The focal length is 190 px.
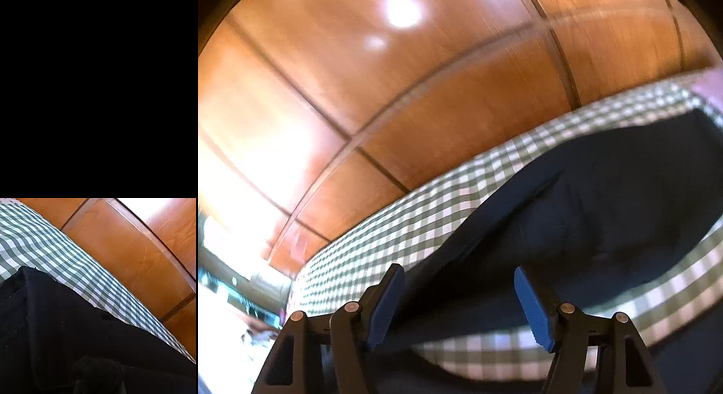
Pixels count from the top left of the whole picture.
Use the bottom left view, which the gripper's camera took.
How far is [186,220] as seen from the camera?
0.43 metres

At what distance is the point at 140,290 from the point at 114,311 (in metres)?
0.23

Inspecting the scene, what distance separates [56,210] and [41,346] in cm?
44.3

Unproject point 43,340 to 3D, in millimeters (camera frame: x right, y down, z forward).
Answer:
(-40, 32, 134)

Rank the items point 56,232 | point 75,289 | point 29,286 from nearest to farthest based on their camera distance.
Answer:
point 29,286
point 75,289
point 56,232

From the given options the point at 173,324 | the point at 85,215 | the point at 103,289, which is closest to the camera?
the point at 103,289

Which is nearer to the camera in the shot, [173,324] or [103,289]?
[103,289]

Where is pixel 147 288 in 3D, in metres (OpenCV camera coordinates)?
(0.132, -0.021, 0.515)

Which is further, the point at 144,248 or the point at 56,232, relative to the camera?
the point at 144,248

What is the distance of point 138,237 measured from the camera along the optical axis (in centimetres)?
47.3

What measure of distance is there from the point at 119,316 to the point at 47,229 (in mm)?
237

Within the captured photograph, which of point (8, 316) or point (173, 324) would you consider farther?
point (173, 324)

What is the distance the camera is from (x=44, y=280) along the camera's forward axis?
0.19m

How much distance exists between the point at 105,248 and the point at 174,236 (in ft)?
0.59

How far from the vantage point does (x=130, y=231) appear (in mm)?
471

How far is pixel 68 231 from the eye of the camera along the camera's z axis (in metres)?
0.49

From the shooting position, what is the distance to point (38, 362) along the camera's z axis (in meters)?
0.12

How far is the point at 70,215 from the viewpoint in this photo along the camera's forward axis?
47.7cm

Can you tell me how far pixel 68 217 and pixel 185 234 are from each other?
0.30 metres

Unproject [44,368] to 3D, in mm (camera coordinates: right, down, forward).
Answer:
(-36, 48, 120)

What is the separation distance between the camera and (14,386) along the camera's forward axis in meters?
0.10

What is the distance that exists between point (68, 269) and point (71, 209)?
24.6 cm

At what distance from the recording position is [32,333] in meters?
0.13
